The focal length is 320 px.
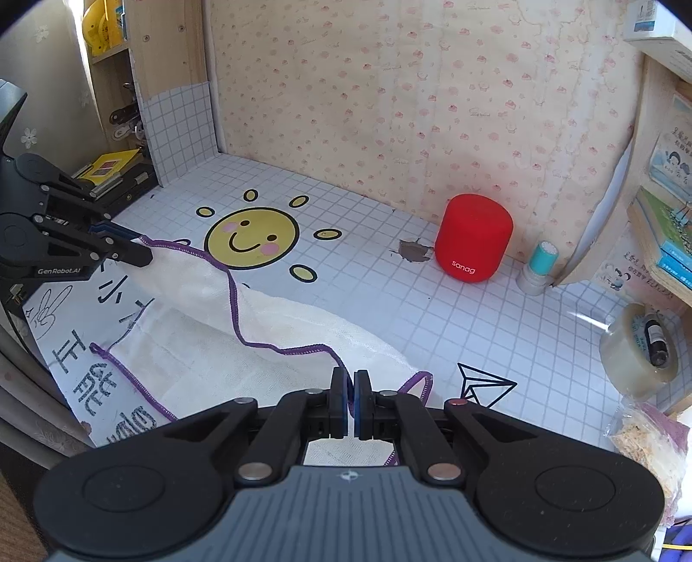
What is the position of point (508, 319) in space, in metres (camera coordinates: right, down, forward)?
(0.172, 0.021, 0.317)

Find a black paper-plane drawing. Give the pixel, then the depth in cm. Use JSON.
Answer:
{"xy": [484, 387], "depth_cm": 26.6}

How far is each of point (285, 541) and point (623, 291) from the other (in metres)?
0.423

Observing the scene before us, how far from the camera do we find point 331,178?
0.458 metres

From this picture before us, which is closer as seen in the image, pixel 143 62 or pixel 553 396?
pixel 553 396

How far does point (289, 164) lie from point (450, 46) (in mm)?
314

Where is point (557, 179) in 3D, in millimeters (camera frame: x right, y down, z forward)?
(227, -132, 279)

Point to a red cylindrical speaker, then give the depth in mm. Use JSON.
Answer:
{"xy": [473, 238], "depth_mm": 301}

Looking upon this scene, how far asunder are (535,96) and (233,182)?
1.417 feet

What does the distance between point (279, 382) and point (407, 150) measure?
299 mm

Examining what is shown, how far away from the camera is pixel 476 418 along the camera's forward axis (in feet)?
0.270

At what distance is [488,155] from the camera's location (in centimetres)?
30.7

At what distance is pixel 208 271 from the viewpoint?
230 millimetres

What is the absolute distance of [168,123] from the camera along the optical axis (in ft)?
1.307

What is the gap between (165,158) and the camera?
1.412ft

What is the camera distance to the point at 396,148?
0.365m

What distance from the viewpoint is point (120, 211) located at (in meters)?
0.410

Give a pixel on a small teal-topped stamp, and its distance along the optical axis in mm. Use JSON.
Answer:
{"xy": [540, 268], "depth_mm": 316}

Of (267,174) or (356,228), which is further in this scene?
(267,174)

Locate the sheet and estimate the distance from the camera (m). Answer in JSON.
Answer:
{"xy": [412, 251], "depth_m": 0.377}
